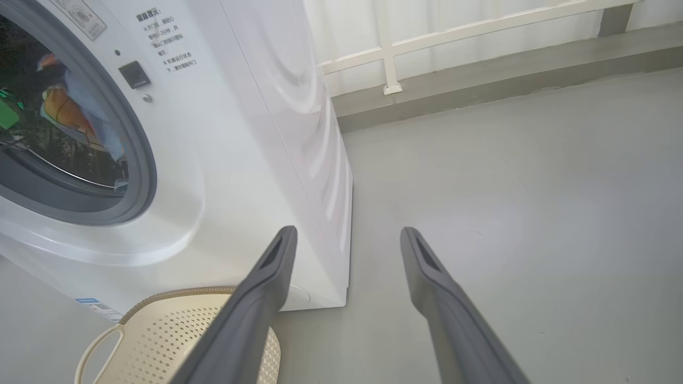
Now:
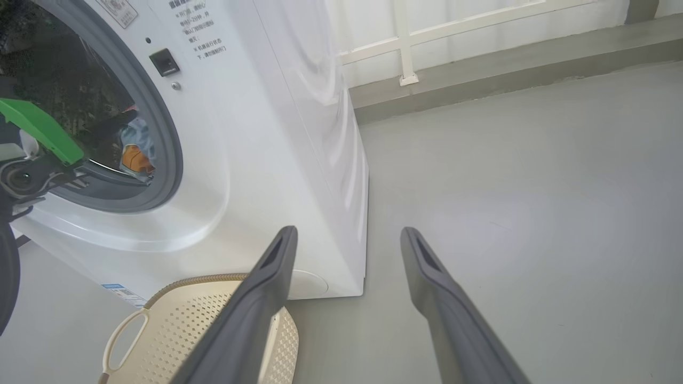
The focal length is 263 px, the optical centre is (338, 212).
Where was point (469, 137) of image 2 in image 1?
[451, 146]
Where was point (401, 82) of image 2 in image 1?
[385, 91]
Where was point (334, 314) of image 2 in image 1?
[317, 325]
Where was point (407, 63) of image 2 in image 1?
[390, 73]
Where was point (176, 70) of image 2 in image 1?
[146, 83]
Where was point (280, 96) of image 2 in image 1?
[254, 108]
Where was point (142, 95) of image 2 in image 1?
[112, 107]
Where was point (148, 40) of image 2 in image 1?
[117, 53]
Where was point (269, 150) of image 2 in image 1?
[244, 163]
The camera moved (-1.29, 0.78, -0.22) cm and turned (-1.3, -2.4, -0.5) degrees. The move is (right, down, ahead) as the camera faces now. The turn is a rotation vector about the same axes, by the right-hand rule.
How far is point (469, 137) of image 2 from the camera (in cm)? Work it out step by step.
Same point in image 1: (451, 146)
Lens distortion: small
With the camera's turn undone = (451, 146) rotated by (1.3, 2.4, 0.5) degrees = (466, 139)
Disparity in x = 466 − 469 = -3 px, too small to triangulate
Estimated depth ≈ 80.2 cm
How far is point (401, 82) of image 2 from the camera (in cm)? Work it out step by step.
Same point in image 1: (385, 91)
Lens distortion: small
With the camera's turn undone = (385, 91) rotated by (1.3, 2.4, 0.5) degrees = (398, 83)
Disparity in x = 398 − 401 = -3 px, too small to triangulate
Estimated depth ≈ 106.5 cm
